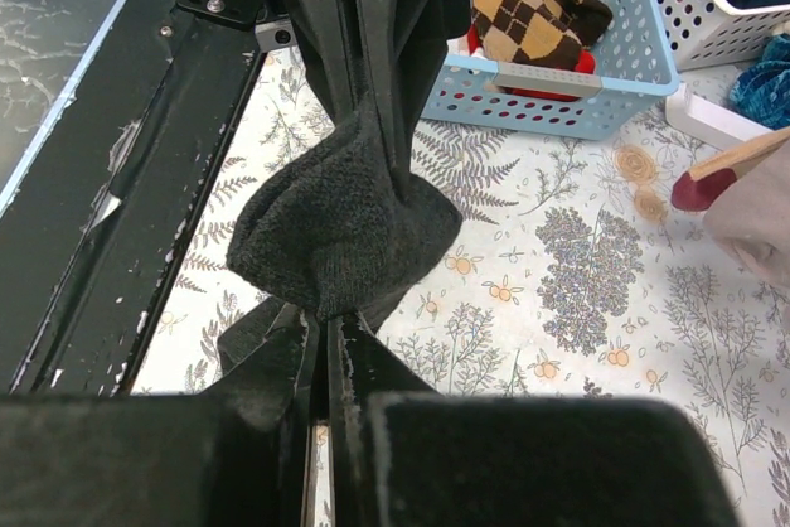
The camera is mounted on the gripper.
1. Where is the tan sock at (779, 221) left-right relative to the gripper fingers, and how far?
The left-right offset of the tan sock at (779, 221) with respect to the end effector is 0.248m right.
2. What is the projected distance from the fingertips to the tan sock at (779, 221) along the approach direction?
In the pointing direction, the distance still to close between the jaws and the tan sock at (779, 221) is 0.112m.
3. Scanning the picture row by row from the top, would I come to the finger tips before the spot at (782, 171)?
No.
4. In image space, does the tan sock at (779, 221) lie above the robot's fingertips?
Yes.
